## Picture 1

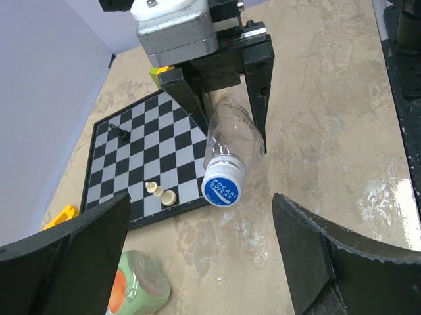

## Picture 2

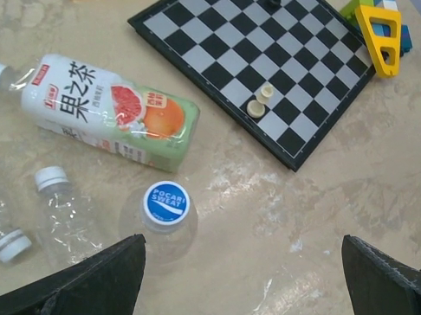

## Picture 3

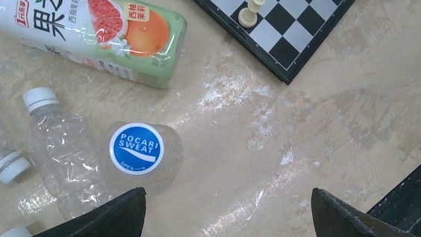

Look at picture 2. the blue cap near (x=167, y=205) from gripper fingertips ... 3.3 in.
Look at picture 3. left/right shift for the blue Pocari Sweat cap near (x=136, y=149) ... 2.0 in left.
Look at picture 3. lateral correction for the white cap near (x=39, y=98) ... Left.
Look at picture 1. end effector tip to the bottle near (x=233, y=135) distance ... 3.3 in.
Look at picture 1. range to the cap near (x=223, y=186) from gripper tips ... 1.3 in.
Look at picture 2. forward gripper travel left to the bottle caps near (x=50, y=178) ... 6.5 in.
